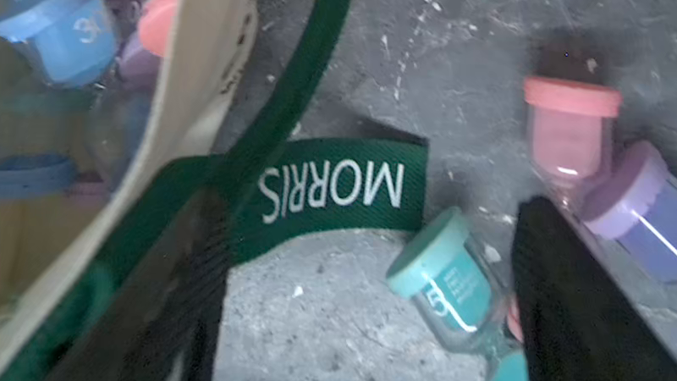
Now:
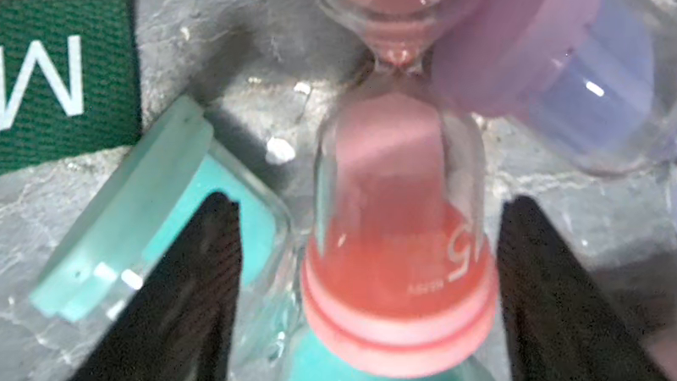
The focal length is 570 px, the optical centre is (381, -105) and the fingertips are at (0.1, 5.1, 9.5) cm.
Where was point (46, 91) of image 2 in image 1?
[386, 190]
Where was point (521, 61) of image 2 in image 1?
[625, 214]
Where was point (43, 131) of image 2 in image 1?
[381, 211]
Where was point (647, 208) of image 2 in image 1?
out of view
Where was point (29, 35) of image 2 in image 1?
[383, 159]
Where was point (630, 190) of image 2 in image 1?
out of view
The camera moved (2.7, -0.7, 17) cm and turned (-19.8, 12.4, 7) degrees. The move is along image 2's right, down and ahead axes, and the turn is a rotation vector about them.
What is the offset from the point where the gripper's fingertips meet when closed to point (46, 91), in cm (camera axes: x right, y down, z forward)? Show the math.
Same point in image 1: (386, 190)
Lens distortion: small
With the camera's turn undone = (386, 190) rotated by (19.8, -12.4, -7) degrees = (288, -22)
Parallax in x = 288 - 46 = 242 px
Pixels from centre = 288 - 381 = -93 px
Depth = (focal length × move right - pixels from centre × move ahead) / parallax = (570 × 2.7 - (-93) × 17) / 242 = (1539 - (-1581)) / 242 = 3120 / 242 = 12.9 cm
Right of the camera ≈ -7.6 cm
Down from the camera ≈ 4.2 cm
Offset = (right, down, depth) - fingertips = (-7.6, 4.2, 12.9) - (0.1, 5.1, 9.5) = (-7.7, -0.9, 3.4) cm
Is that point where the fingertips would close? no
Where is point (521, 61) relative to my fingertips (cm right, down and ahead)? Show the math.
Same point in image 1: (625, 214)
Lens distortion: small, but non-square pixels can throw off triangulation
Depth ≈ 10.8 cm
Right of the camera ≈ 2.7 cm
Down from the camera ≈ 2.9 cm
Offset = (right, down, depth) - fingertips = (2.7, 2.9, 10.8) - (0.1, 5.1, 9.5) = (2.6, -2.2, 1.3) cm
Is that point where the fingertips would close? no
